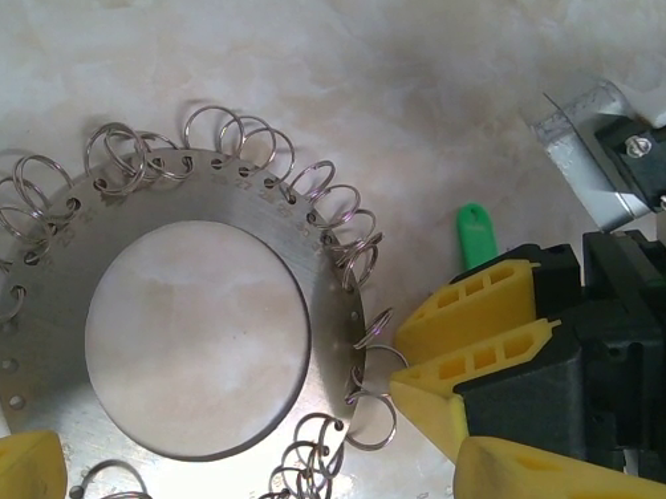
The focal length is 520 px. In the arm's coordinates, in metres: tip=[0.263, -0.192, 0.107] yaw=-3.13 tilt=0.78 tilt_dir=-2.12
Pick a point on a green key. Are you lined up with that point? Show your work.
Green key: at (475, 230)
Where the gripper would land if lowered straight down: (130, 416)
Offset right in the picture ≈ 0.163 m
Offset up in the picture ≈ 0.083 m
Picture right, in the arm's axes = (cos(yaw), sin(yaw)) = (cos(-3.13), sin(-3.13)) = (-1.000, -0.012)
Picture up, in the arm's axes = (-sin(yaw), cos(yaw)) = (0.012, -1.000)
Move = offset right * picture right + offset up * picture up = 0.163 * (-1.000, -0.012) + 0.083 * (0.012, -1.000) = (-0.162, -0.085) m
Target = tip + move = (0.263, -0.192) + (-0.162, -0.085) = (0.101, -0.277) m
Length of the move = sqrt((-0.162)^2 + (-0.085)^2) = 0.183 m
Lined up (within 0.02 m)? 0.183 >= 0.02, so no
